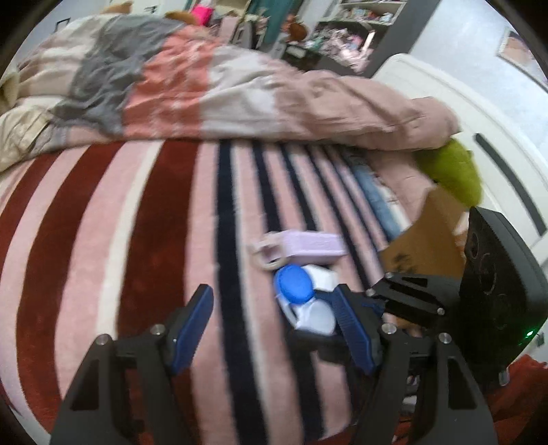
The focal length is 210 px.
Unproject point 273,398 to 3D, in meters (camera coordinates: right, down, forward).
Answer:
(0.000, 0.167, 0.161)

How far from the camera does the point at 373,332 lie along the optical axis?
73 millimetres

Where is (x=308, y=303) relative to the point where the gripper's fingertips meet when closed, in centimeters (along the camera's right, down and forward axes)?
(2.8, 2.1, 2.5)

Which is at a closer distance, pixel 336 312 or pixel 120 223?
pixel 336 312

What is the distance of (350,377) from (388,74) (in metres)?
1.56

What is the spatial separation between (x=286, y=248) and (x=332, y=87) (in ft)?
1.46

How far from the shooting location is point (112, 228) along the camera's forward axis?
0.20 m

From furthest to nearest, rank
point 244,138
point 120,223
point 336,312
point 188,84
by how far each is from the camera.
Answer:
point 244,138 > point 188,84 > point 120,223 > point 336,312

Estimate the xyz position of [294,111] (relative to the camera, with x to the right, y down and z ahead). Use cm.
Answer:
(4.7, -26.2, 40.4)

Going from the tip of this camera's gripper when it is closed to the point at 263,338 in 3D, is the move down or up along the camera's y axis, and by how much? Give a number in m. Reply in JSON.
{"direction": "down", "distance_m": 0.078}

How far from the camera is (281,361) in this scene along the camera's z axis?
191 mm

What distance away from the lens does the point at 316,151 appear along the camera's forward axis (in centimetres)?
52.7

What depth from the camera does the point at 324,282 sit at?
25.7cm

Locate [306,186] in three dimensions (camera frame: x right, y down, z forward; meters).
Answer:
(0.064, -0.088, 0.398)

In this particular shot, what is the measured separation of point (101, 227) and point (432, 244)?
17.23 inches

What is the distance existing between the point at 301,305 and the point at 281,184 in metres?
0.26

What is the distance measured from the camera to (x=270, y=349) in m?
0.20

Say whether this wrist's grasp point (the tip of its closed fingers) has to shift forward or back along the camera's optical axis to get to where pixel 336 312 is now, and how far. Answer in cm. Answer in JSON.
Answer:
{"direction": "back", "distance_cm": 2.2}

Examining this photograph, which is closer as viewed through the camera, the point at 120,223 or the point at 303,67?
the point at 120,223

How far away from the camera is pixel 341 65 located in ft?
3.35

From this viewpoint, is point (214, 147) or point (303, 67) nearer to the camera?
point (214, 147)

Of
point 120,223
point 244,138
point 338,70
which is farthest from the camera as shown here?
point 338,70

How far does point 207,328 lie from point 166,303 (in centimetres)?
4.8

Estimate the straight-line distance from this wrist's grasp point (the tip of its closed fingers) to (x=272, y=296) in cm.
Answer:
11.3

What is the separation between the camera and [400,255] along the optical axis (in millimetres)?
308

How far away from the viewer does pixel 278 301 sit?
23.5 cm

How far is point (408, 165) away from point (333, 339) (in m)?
0.67
